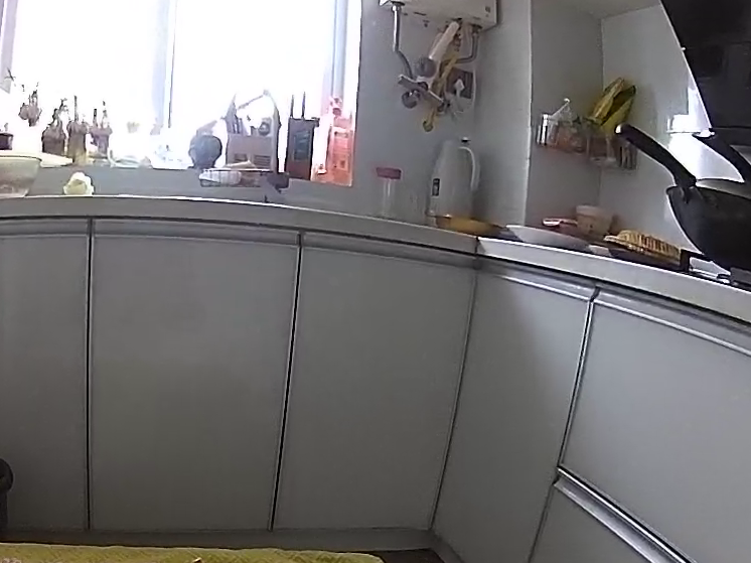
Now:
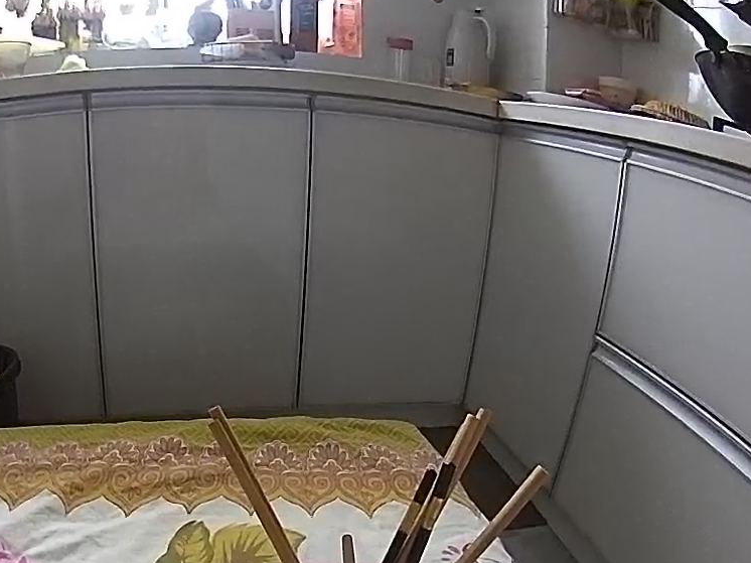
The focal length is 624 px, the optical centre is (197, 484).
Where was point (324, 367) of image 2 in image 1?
[299, 492]
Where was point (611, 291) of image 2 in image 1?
[574, 425]
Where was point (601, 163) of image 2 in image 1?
[570, 302]
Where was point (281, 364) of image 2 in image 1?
[259, 487]
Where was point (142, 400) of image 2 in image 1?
[125, 517]
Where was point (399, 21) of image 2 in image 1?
[389, 150]
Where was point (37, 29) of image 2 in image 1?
[47, 141]
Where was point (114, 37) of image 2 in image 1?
[119, 154]
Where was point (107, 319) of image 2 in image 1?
[96, 438]
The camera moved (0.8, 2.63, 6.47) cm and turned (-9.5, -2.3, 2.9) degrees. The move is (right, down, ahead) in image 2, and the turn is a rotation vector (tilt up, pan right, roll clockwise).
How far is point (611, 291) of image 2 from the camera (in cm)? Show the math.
In image 1: (574, 425)
Lens distortion: too large to triangulate
Depth by eye ≈ 79.0 cm
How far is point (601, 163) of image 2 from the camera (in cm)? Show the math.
In image 1: (570, 302)
Lens distortion: too large to triangulate
Depth by eye ≈ 74.0 cm
